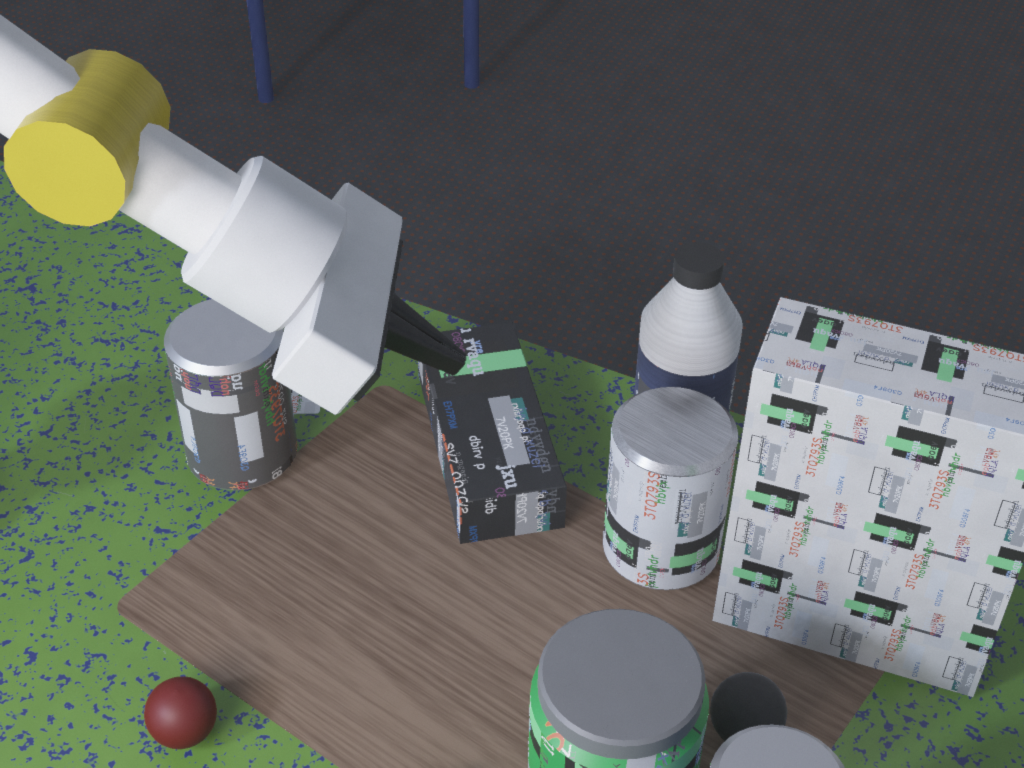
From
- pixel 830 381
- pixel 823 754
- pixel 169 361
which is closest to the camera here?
pixel 823 754

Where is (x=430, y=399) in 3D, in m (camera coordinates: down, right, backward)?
(0.010, -0.055, -1.016)

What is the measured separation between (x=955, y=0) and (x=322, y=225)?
103.49 inches

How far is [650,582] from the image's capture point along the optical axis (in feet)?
3.04

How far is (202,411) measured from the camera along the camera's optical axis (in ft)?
3.08

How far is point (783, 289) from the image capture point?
7.790 feet

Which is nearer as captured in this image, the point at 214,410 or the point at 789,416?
the point at 789,416

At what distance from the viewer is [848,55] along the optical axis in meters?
2.90

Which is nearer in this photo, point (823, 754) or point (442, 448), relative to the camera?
point (823, 754)

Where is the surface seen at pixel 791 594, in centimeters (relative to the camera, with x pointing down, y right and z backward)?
(12.2, 16.2, -87.5)

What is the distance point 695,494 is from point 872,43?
2.26m

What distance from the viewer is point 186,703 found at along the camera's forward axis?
2.704 feet

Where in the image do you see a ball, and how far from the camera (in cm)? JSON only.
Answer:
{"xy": [180, 712], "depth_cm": 82.2}

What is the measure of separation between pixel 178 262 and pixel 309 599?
1.173 feet

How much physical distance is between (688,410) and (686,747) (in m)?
0.23

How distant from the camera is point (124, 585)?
36.71 inches

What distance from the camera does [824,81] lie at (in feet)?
9.27

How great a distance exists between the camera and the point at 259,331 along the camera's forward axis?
0.94 metres
